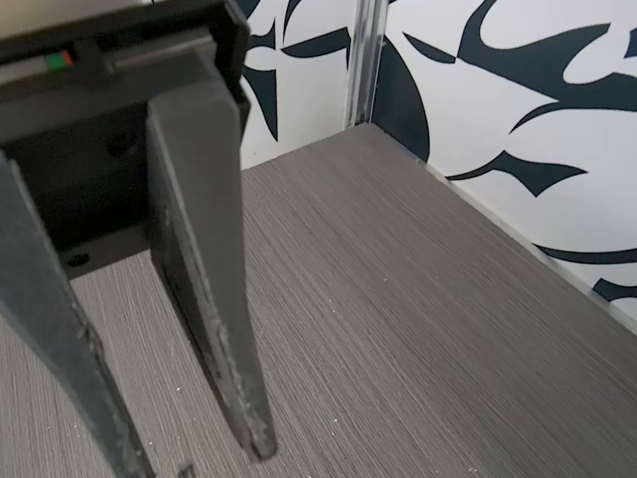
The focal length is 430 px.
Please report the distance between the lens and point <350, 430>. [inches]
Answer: 15.6 inches
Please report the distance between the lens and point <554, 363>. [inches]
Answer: 18.3 inches
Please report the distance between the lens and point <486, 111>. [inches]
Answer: 24.4 inches
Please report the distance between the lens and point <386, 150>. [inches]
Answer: 28.0 inches
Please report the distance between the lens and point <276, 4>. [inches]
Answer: 25.2 inches
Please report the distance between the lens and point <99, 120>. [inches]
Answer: 3.5 inches
